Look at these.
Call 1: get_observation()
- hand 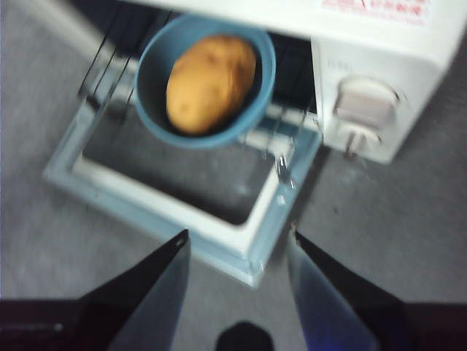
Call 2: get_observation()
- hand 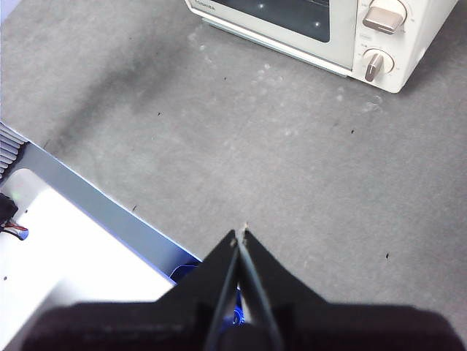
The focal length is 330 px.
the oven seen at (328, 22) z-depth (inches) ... 15
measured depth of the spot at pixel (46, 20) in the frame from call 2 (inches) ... 28
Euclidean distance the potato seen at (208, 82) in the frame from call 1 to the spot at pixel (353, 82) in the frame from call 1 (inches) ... 5
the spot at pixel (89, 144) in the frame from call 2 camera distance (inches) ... 22
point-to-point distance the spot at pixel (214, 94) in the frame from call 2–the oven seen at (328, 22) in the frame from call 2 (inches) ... 8
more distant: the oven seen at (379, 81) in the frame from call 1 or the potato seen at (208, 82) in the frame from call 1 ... potato
